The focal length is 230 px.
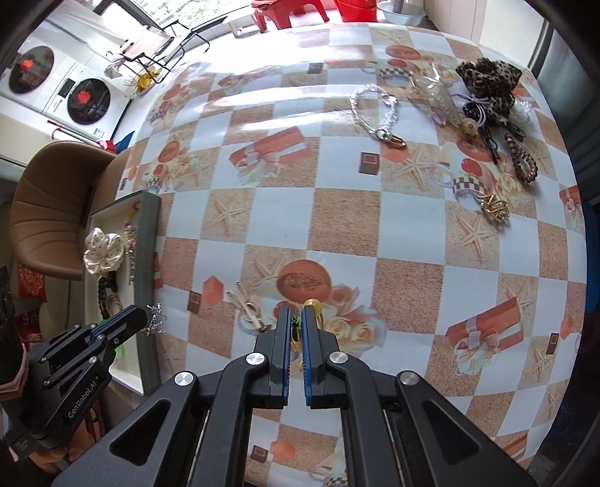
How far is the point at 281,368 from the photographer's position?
0.251 ft

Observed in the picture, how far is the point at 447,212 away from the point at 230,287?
8.92 inches

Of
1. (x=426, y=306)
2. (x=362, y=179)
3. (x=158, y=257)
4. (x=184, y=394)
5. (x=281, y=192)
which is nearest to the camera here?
(x=184, y=394)

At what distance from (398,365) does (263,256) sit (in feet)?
0.54

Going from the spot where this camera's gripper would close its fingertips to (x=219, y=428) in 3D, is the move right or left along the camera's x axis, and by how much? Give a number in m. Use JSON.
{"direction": "left", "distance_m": 0.022}

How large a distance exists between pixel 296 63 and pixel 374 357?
377mm

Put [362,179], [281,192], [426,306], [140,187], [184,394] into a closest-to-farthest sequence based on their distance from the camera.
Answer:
[184,394] < [426,306] < [362,179] < [281,192] < [140,187]

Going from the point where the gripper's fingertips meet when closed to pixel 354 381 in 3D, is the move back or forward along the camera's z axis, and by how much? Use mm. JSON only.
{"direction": "back", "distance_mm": 61}

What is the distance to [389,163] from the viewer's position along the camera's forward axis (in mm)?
199

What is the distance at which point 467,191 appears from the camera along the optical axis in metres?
0.17

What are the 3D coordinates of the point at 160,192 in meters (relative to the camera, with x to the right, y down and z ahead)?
(-0.197, -0.094, 0.289)

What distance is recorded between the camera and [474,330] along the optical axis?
0.16 m

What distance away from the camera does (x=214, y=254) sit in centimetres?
24.3

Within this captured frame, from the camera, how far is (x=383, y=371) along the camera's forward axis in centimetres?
17.7

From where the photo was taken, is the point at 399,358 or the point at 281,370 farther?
the point at 399,358

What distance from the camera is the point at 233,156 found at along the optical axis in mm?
255

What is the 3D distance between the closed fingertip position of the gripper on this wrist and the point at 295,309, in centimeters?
8.0

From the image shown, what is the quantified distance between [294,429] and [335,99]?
370 mm

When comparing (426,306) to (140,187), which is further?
(140,187)

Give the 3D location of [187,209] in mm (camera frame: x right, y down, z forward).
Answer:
(-135, -58, 265)

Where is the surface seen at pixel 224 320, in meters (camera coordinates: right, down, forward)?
(-0.074, 0.068, 0.229)

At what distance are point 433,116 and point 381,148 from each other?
0.08 metres

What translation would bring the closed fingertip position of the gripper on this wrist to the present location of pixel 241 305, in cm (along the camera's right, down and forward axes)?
(-5.5, 1.4, 9.6)

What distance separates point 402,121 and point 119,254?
42.1 centimetres

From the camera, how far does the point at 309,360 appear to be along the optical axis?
81mm

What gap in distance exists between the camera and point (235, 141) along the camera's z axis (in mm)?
257

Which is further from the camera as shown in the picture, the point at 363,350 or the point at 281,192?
the point at 281,192
